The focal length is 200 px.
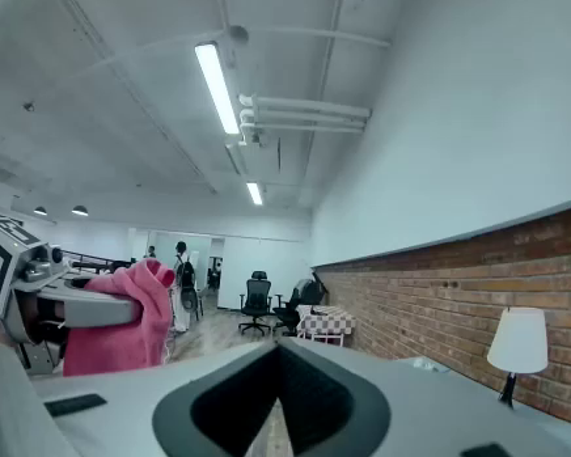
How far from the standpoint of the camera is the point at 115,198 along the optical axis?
498.6 centimetres

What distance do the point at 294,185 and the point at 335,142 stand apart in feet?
5.281

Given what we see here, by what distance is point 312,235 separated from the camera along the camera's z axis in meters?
5.034

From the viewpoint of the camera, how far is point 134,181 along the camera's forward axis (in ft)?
14.646

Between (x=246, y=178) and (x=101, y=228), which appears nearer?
(x=246, y=178)

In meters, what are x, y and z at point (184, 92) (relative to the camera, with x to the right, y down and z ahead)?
(-1.250, -1.702, 2.005)

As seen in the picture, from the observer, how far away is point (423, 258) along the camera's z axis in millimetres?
1095

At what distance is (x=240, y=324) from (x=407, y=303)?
3332 millimetres

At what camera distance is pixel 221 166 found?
12.557 feet

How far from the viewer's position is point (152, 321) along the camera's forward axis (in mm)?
146

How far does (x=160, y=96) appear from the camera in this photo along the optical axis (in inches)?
79.35

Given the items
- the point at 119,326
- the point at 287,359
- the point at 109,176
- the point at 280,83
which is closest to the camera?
the point at 287,359

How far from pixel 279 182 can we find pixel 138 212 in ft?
14.162

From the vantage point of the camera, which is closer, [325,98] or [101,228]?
[325,98]

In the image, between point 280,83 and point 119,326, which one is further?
point 280,83

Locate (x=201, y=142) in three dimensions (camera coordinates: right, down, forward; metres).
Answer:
(-1.426, -1.476, 3.037)

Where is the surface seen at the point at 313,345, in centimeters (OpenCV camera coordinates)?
(1.6, 6.5, 9.8)

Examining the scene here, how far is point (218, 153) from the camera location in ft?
11.084

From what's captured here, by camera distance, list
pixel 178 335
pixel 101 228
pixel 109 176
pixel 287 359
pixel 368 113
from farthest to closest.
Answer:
pixel 101 228
pixel 109 176
pixel 178 335
pixel 368 113
pixel 287 359

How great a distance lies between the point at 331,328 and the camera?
2.015m

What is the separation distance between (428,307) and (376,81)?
6.304ft

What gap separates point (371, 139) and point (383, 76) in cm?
58.5

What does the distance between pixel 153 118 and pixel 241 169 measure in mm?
1570
